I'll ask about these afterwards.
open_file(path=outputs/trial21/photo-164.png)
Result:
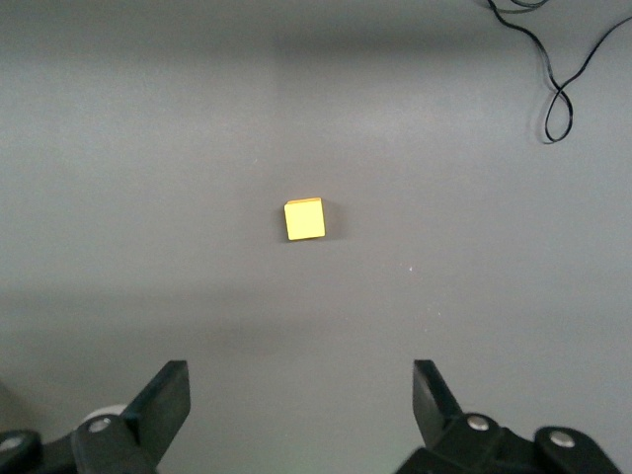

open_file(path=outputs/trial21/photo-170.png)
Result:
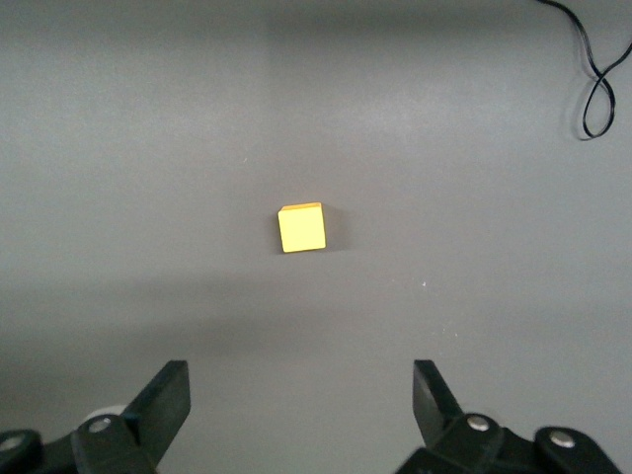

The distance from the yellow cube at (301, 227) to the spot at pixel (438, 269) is 19.6 cm.
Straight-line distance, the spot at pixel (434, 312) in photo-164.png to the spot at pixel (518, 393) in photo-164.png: 20.5 cm.
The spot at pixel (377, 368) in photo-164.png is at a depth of 61.9 cm.
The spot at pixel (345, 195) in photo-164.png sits 57.0 cm from the camera.
